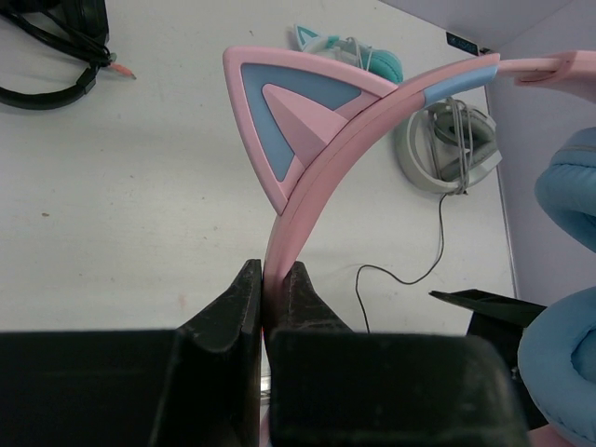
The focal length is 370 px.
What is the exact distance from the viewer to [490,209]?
2.585 ft

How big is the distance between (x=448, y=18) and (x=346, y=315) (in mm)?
699

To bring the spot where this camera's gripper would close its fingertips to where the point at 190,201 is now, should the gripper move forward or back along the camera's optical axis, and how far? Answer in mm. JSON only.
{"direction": "forward", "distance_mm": 348}

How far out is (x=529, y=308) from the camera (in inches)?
12.58

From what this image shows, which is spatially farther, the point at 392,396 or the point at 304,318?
the point at 304,318

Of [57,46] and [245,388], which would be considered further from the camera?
[57,46]

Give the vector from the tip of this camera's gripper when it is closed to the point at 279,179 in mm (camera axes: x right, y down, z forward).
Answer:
(2, -32, -33)

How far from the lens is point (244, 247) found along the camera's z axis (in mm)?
520

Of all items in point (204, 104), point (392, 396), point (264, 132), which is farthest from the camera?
point (204, 104)

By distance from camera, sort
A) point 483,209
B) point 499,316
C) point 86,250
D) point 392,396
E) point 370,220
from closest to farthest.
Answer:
1. point 392,396
2. point 499,316
3. point 86,250
4. point 370,220
5. point 483,209

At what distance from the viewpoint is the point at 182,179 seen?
497mm

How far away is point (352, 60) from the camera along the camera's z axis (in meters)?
0.649

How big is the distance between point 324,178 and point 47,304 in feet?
1.370

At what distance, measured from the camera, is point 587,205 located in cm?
12.7

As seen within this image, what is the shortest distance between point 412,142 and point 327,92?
1.948 feet

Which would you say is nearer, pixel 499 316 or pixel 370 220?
pixel 499 316

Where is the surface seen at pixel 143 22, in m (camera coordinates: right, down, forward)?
(-0.207, -0.288, 0.510)

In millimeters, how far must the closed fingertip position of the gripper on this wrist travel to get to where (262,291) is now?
33

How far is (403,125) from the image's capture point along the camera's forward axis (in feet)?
2.190

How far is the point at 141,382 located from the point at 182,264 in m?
0.462

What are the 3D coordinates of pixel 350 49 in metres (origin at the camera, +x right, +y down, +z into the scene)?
(0.105, -0.313, 0.642)

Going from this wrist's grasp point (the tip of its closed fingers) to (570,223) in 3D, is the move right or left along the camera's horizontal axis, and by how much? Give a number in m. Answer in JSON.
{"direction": "right", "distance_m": 0.117}

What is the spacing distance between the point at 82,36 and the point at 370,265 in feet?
1.675

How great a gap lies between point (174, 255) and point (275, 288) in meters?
0.383

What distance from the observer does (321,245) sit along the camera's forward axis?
579 mm

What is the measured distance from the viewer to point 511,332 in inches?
13.27

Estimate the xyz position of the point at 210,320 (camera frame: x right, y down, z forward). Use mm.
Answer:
(-18, 22, 84)
